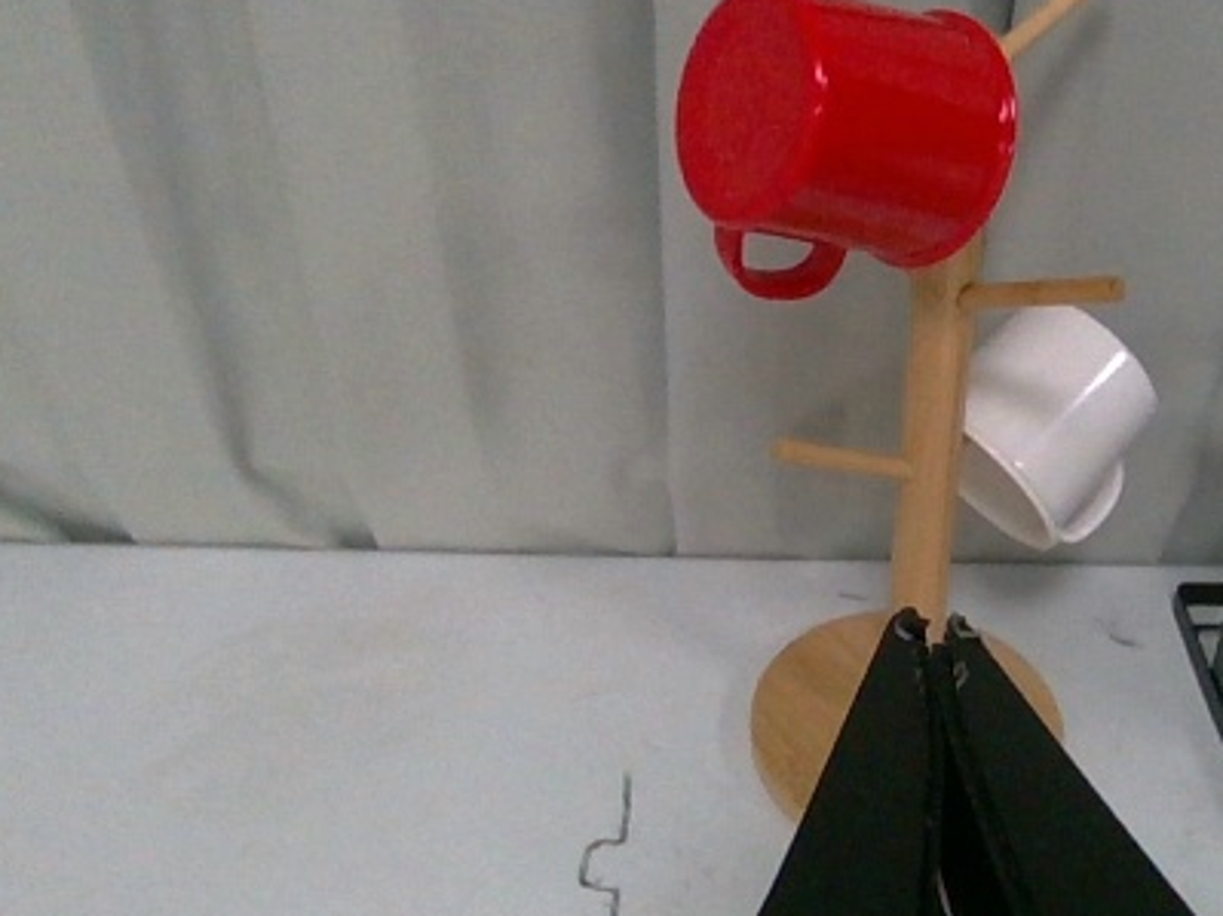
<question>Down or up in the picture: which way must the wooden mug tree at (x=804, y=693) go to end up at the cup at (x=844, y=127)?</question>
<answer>up</answer>
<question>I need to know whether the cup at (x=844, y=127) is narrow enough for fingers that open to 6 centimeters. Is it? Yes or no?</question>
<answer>no</answer>
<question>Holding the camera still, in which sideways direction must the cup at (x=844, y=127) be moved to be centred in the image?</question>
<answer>left</answer>
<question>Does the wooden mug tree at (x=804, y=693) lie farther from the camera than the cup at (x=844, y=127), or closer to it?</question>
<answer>farther</answer>
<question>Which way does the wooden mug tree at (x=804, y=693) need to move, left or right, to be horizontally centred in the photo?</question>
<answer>left</answer>
